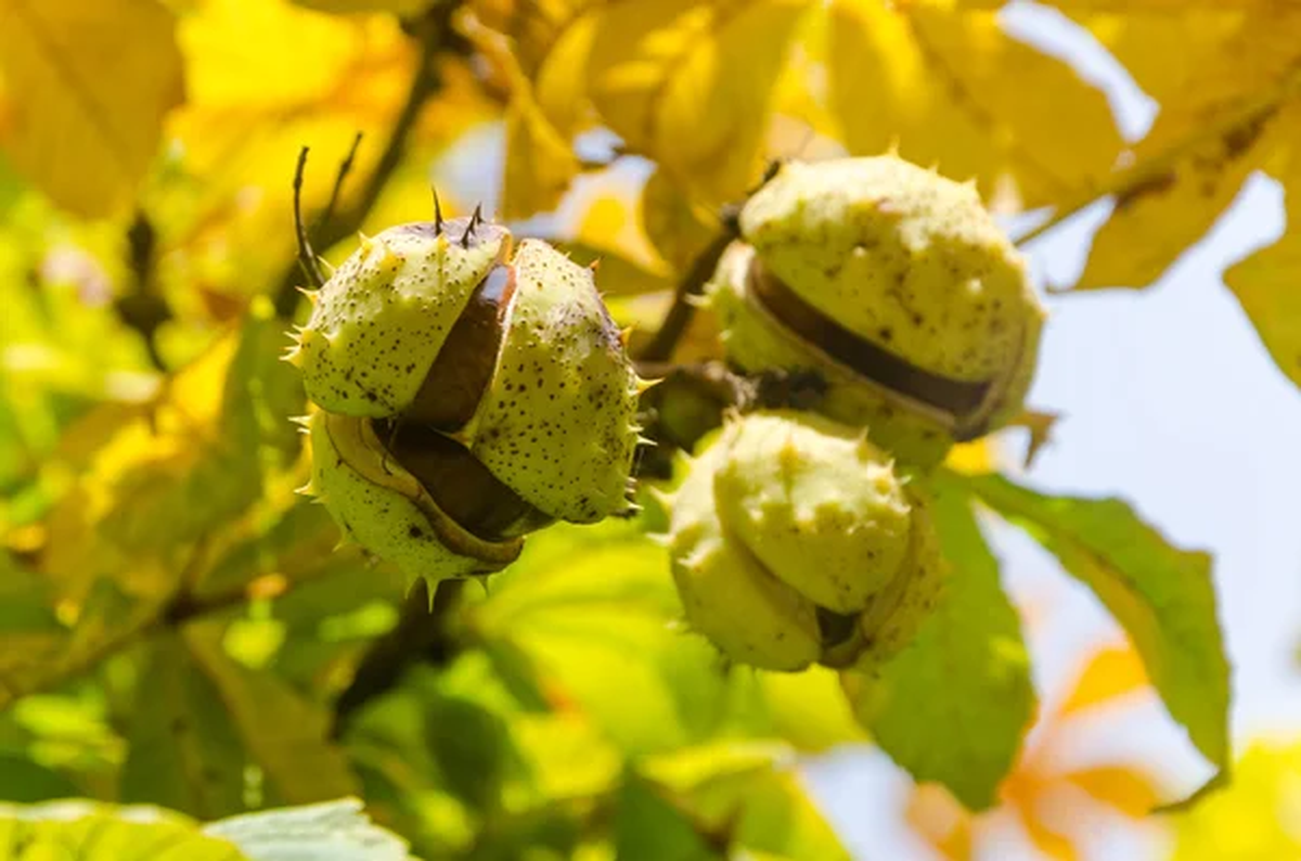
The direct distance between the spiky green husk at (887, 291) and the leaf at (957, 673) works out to 77 mm.
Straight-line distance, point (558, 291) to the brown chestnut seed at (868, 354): 68 mm.
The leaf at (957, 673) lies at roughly 386 mm from the camera.
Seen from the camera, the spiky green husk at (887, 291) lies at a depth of 342 mm.
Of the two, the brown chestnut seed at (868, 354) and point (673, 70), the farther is point (673, 70).
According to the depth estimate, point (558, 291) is 297 mm from the camera.
